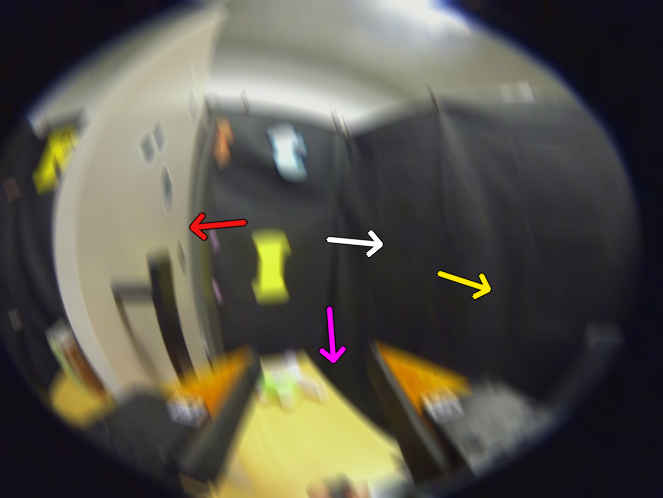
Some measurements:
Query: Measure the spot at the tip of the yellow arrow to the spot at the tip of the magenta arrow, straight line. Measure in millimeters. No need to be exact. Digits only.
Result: 1091
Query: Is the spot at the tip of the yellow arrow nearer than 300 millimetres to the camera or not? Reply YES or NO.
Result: NO
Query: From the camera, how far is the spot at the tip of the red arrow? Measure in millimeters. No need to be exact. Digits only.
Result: 383
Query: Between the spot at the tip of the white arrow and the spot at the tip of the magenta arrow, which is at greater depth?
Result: spot at the tip of the magenta arrow
